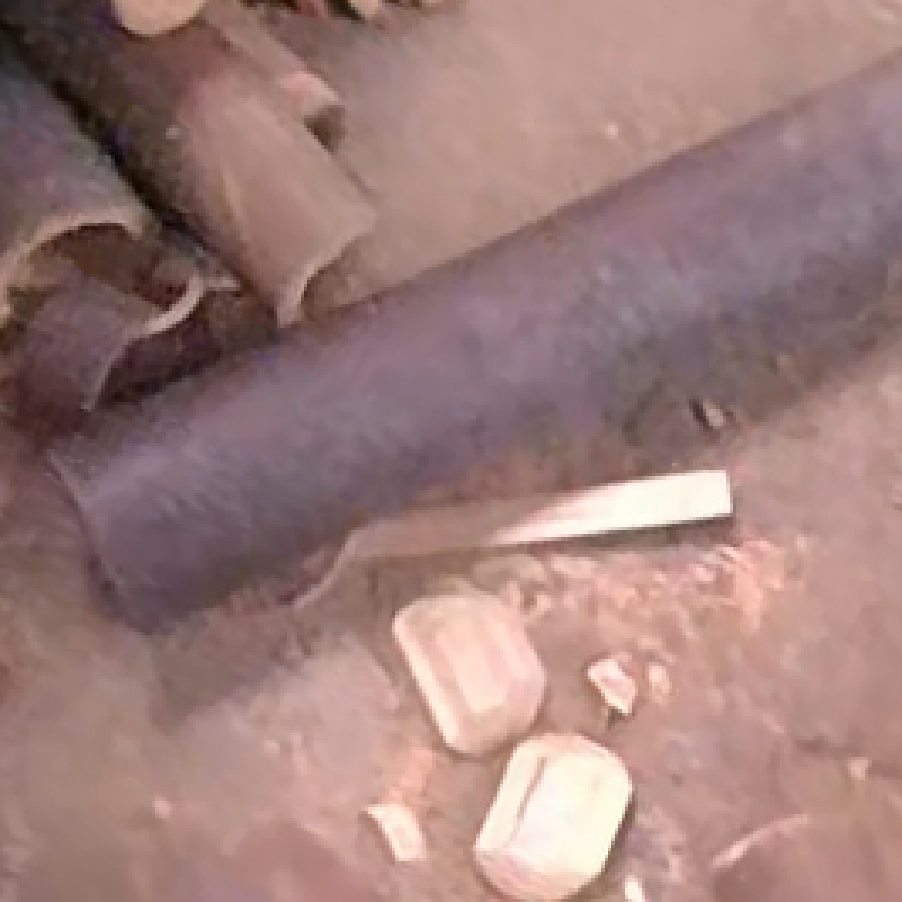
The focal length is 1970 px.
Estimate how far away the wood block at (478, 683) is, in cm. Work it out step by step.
Opposite edges: (439, 589), (511, 747)
Actual span ≈ 6.6 cm
Apparent span = √((511 − 439)² + (747 − 589)²) = 174 px
Distance from the camera = focal length × actual span ÷ apparent span = 1970 × 6.6 ÷ 174 = 74.7 cm
